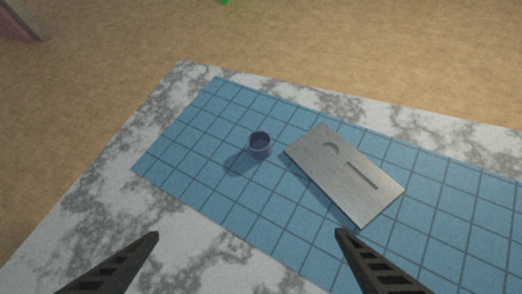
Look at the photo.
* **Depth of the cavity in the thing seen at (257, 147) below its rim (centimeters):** 3
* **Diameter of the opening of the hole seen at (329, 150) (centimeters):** 4
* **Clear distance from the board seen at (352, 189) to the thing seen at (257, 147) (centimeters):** 2
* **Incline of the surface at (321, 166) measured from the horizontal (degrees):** 0
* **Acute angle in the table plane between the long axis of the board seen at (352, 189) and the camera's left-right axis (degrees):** 54
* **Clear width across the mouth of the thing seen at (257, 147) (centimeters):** 4
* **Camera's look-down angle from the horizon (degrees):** 57
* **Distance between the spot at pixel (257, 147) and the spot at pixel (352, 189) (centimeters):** 19
